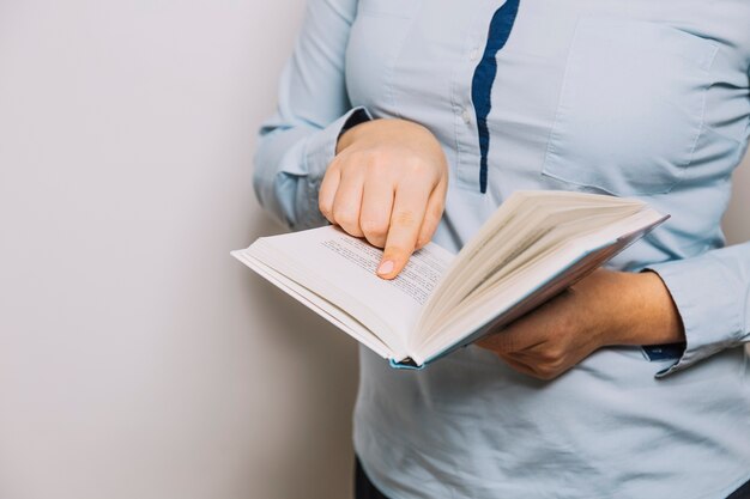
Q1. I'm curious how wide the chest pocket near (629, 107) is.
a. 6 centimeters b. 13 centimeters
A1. b

